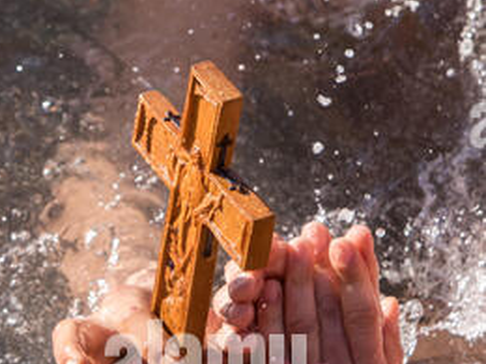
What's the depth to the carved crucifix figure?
About 3.6 feet.
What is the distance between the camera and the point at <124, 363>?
Roughly 4.1 feet from the viewpoint.
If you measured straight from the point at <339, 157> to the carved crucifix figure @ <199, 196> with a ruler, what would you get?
Just about 1.6 feet.
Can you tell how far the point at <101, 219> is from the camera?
It's roughly 5.1 feet from the lens.
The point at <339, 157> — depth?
Approximately 5.1 feet.
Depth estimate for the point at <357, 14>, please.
About 5.1 feet from the camera.
